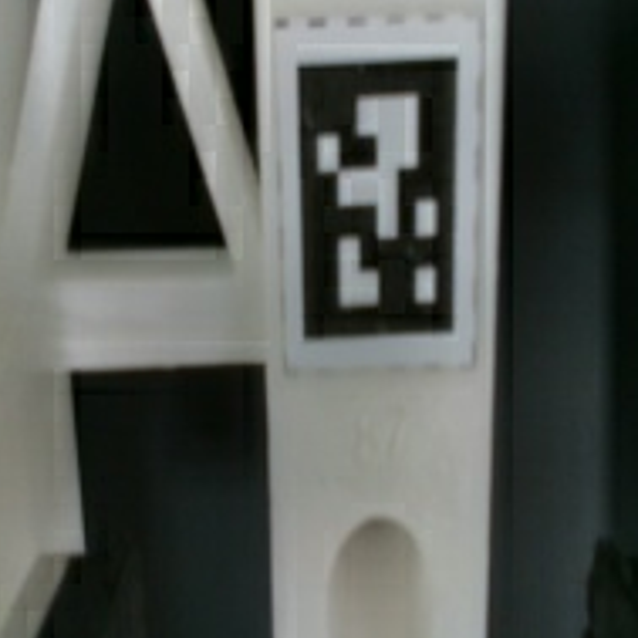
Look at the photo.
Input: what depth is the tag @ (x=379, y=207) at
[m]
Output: 0.068
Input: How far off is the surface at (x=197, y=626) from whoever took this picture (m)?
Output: 0.109
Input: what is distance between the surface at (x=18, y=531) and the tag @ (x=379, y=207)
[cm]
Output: 6.2
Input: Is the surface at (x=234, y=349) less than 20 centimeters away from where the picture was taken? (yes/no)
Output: Yes
